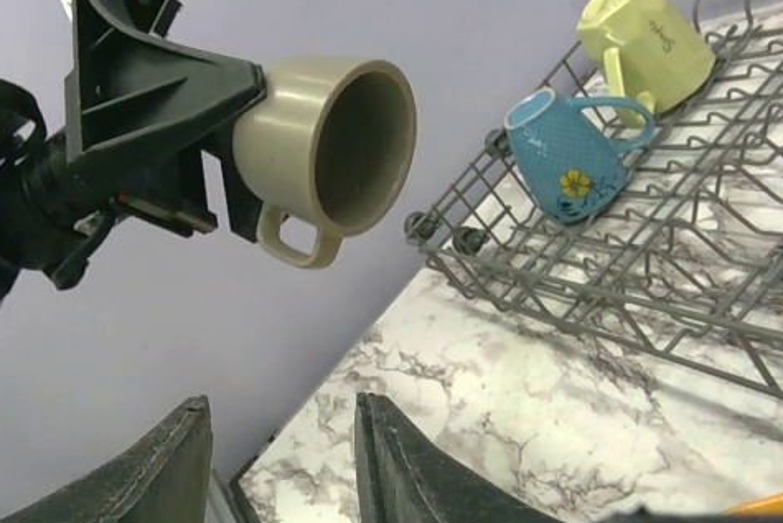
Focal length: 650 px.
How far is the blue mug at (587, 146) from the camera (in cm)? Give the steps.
True size ≈ 9.9 cm
Opposite edges: (563, 98), (613, 197)
Size in the image = √((613 − 563)² + (197 − 98)²) = 111 px
Distance = focal length × true size / size in the image = 650 × 9.9 / 111 = 58.0 cm
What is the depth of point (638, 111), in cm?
55.4
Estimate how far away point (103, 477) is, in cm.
9.8
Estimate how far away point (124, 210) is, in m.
0.319
